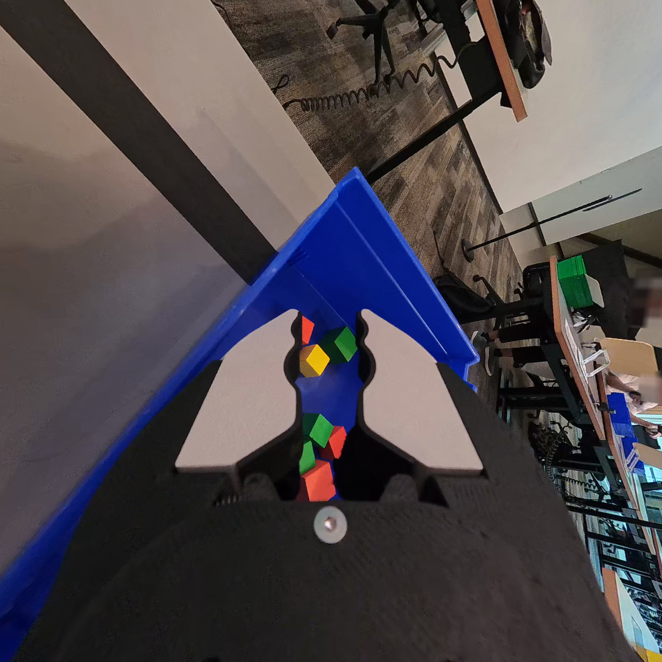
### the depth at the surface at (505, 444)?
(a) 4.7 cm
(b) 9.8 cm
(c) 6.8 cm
(c) 6.8 cm

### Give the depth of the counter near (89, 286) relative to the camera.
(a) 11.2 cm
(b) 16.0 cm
(b) 16.0 cm

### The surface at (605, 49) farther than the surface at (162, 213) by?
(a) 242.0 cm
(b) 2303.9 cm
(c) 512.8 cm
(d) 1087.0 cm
(a) 242.0 cm

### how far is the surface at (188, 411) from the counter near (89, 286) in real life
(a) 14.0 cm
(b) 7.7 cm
(a) 14.0 cm

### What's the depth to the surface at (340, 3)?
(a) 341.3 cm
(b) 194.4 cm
(b) 194.4 cm

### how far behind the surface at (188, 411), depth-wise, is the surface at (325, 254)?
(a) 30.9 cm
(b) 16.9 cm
(b) 16.9 cm

